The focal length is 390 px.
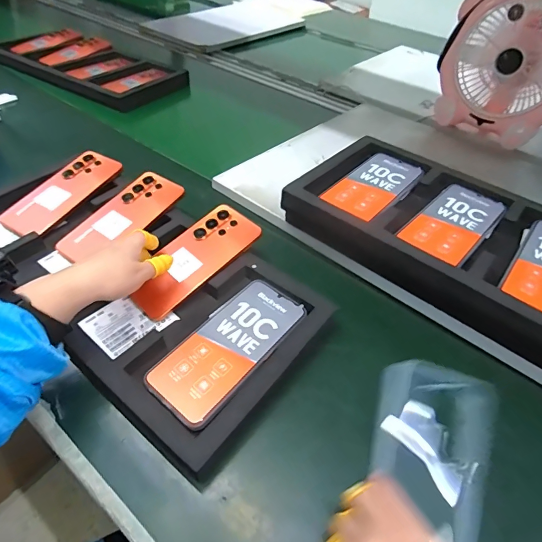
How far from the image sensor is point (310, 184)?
1.662 feet

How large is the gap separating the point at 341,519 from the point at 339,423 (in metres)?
0.11

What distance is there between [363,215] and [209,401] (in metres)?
0.28

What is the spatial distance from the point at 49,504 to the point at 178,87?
3.529ft

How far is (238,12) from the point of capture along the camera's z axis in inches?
55.52

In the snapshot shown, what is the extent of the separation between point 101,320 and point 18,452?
892 mm

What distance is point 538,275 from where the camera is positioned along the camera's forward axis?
421mm

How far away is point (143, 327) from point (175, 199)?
195 millimetres

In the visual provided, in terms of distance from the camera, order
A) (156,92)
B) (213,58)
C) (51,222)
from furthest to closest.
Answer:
(213,58) > (156,92) > (51,222)

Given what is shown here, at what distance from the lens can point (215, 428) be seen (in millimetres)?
333

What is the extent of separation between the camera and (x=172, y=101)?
0.91m

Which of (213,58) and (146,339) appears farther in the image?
(213,58)

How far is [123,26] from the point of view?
1259mm

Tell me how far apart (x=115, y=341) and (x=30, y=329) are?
0.363 feet

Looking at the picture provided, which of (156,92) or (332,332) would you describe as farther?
(156,92)

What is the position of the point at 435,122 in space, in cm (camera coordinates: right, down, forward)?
(34.8, -31.4, 81.4)

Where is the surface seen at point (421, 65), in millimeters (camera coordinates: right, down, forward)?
(437, -597, 1121)

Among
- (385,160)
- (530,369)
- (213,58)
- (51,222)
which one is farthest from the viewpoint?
(213,58)

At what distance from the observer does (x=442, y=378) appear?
12.95 inches

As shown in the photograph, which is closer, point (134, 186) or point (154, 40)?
point (134, 186)

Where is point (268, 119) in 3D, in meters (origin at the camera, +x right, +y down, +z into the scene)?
(-0.007, -0.394, 1.003)

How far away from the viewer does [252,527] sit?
310mm

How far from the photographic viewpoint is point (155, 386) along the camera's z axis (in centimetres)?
36.9
